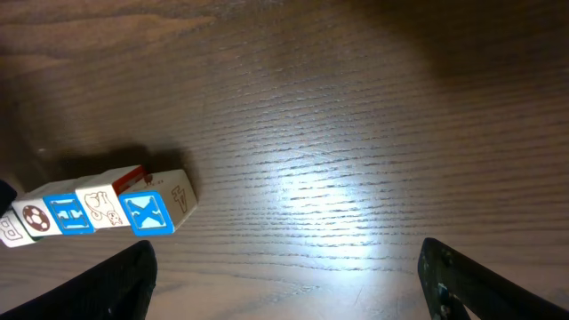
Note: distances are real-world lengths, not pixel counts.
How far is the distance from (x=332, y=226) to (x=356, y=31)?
0.368 feet

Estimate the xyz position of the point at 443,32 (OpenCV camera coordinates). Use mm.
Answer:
(73, -57, 130)

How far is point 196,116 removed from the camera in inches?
6.78

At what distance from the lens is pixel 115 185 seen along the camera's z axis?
0.563ft

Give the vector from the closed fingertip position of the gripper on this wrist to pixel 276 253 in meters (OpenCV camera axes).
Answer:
(-0.004, 0.031, 0.105)

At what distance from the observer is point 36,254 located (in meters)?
0.260

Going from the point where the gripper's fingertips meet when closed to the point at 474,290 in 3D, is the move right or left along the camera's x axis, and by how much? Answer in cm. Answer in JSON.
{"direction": "right", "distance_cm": 4.6}

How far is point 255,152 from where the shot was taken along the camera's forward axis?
0.173m

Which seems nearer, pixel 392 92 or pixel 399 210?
pixel 392 92

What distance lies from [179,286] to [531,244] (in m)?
0.241

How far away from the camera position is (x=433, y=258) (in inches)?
3.41

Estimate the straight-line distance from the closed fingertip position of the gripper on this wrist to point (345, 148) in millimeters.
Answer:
85

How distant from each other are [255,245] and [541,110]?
0.576ft

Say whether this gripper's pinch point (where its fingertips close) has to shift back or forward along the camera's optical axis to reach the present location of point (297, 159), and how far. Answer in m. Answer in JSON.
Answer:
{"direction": "forward", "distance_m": 0.074}

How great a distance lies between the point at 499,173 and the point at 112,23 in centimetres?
22.5

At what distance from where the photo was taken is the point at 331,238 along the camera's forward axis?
185 mm

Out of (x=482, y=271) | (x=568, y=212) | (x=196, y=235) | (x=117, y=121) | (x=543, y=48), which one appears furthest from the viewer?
(x=196, y=235)

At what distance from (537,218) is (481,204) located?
28mm

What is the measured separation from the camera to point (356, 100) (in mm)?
149

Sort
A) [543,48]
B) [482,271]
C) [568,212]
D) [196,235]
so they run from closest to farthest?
[482,271]
[543,48]
[568,212]
[196,235]

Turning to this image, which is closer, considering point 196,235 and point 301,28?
point 301,28

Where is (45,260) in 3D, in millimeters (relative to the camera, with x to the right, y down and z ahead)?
(-216, 93, 261)

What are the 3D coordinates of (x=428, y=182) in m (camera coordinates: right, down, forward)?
(0.080, 0.013, 0.157)

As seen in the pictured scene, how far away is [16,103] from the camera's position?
19.9cm

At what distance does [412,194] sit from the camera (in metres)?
0.162

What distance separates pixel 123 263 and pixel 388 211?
0.139 metres

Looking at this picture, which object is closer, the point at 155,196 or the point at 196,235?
the point at 155,196
